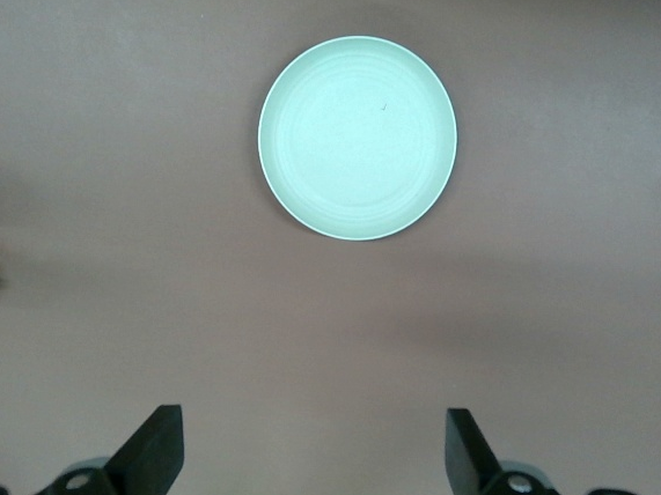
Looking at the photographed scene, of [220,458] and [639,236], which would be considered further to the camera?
[220,458]

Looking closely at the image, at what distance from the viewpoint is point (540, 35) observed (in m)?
0.505

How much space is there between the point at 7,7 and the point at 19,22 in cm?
1.7

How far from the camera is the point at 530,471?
25.14 inches

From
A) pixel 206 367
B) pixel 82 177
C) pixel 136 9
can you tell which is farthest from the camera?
pixel 206 367

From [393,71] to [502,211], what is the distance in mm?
216

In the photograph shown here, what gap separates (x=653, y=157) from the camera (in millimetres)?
536

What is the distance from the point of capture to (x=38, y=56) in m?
0.510

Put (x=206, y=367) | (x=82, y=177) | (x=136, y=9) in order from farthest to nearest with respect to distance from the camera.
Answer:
(x=206, y=367)
(x=82, y=177)
(x=136, y=9)

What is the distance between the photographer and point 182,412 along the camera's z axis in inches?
24.18

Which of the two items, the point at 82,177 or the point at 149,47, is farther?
the point at 82,177

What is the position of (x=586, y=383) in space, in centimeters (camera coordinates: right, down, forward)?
(35.8, 19.0, 60.5)

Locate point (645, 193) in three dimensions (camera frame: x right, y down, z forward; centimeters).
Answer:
(39.7, -6.8, 54.5)

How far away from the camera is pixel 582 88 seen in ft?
1.698

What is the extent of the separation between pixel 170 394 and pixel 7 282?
24.7 cm

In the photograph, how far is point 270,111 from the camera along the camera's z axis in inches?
19.94

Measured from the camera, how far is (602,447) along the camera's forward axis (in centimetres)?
62.9

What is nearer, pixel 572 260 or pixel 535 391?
pixel 572 260

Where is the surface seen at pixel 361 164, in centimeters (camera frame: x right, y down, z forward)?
(3.7, -9.8, 53.3)

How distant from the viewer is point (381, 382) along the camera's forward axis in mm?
604

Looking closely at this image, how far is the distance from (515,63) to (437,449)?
0.521m

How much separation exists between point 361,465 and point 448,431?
55.6cm

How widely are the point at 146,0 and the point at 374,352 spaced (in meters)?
0.494
